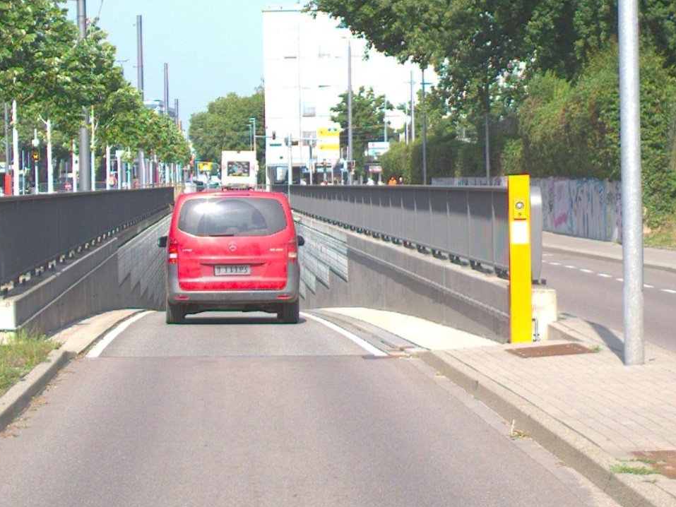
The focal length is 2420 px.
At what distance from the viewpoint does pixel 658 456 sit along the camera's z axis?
43.0 feet

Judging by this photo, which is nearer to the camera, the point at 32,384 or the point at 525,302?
the point at 32,384

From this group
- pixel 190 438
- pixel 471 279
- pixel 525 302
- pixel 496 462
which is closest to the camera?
pixel 496 462

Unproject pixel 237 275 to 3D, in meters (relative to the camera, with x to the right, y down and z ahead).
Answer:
(-1.37, 0.29, 32.99)

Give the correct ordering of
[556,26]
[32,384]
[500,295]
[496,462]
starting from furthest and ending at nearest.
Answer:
1. [556,26]
2. [500,295]
3. [32,384]
4. [496,462]

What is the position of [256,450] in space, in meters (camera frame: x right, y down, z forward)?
(-0.50, 1.18, 14.66)

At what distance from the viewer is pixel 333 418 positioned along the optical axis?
16959 millimetres

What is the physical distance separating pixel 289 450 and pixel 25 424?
178cm

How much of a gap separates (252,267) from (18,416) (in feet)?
56.2

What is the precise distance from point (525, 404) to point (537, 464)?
2.78 metres

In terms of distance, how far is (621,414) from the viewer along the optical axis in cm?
1545

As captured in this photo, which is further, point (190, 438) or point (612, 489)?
point (190, 438)

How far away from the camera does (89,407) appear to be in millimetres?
17777

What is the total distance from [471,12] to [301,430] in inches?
2512

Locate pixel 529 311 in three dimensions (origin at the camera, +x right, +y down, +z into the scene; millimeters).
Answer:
(1826, 548, 23144)

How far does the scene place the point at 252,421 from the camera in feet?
54.6

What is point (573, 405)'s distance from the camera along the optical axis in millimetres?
16366

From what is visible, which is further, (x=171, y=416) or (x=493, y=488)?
(x=171, y=416)

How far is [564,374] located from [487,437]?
3.59m

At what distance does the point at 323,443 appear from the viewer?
1523cm

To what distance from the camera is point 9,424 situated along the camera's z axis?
15041 mm

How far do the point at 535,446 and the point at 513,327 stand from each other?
10616 millimetres

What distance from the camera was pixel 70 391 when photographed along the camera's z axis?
19.2 meters
